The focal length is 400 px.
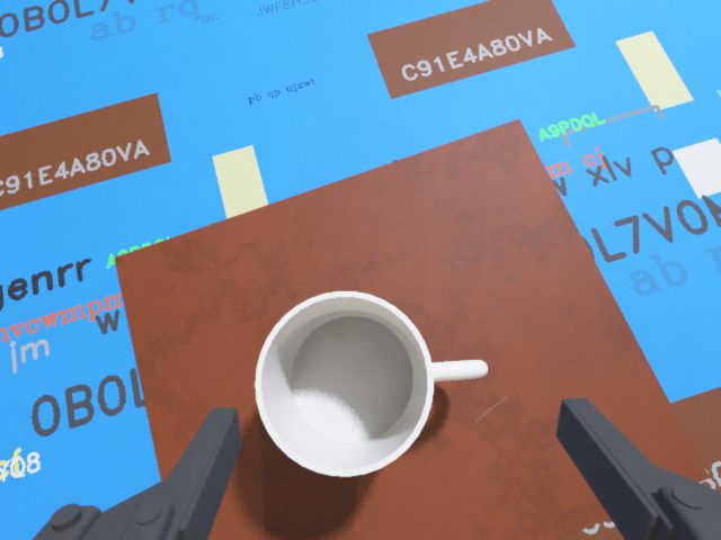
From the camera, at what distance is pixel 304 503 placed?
10.49 inches

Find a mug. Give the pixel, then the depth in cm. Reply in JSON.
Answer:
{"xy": [348, 383], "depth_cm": 28.1}

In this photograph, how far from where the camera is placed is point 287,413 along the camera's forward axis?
243mm

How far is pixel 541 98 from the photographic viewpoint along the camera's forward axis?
33.8cm

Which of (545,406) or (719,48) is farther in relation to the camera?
(719,48)

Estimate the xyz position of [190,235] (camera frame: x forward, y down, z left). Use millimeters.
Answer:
(316, -27, 134)

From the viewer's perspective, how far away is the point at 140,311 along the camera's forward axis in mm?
302

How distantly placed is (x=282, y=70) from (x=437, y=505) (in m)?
0.363

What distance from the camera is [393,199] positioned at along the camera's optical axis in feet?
1.043

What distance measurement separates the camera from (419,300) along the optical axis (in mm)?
297

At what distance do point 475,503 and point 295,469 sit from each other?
4.78 inches

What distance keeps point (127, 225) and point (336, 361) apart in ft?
0.658

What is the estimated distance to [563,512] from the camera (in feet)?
0.854

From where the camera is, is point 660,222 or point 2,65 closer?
point 660,222

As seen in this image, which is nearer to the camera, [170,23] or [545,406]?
[545,406]

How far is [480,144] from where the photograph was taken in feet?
1.074

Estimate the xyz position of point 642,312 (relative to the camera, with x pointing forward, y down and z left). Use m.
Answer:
(0.292, 0.031, -0.205)

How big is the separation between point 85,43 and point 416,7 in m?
0.305
